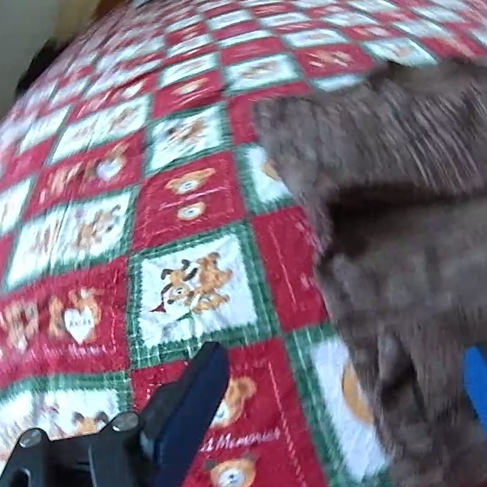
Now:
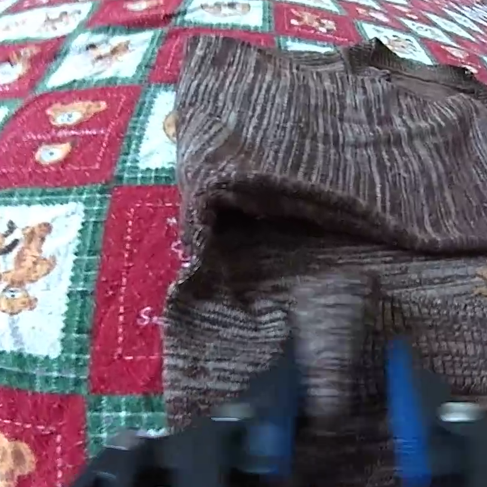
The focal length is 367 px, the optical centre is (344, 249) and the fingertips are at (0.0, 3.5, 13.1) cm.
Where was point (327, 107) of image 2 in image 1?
[370, 126]
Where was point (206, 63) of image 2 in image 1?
[276, 122]
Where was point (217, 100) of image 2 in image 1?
[296, 145]
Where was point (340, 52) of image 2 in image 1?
[363, 80]
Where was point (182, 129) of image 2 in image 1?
[284, 170]
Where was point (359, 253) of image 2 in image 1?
[418, 211]
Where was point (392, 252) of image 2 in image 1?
[441, 205]
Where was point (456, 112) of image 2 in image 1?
[462, 97]
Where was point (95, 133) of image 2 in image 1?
[218, 190]
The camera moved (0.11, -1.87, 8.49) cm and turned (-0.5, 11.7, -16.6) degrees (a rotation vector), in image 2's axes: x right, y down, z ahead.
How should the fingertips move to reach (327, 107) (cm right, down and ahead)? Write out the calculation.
In image 1: (370, 126)
Lens distortion: too large to triangulate
Depth by eye ≈ 19.9 cm
Right of the camera ≈ -0.9 cm
Down from the camera ≈ -8.2 cm
Offset = (right, down, depth) − fingertips = (-0.9, -8.2, 19.9) − (0.0, 3.5, 13.1) = (-0.9, -11.7, 6.8) cm
Between the fingers? no
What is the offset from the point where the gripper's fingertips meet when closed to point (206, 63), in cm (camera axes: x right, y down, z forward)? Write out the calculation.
In image 1: (276, 122)
Lens distortion: too large to triangulate
Depth by eye ≈ 18.1 cm
Right of the camera ≈ -7.9 cm
Down from the camera ≈ -10.7 cm
Offset = (right, down, depth) − fingertips = (-7.9, -10.7, 18.1) − (0.0, 3.5, 13.1) = (-7.9, -14.2, 5.0) cm
Between the fingers? no
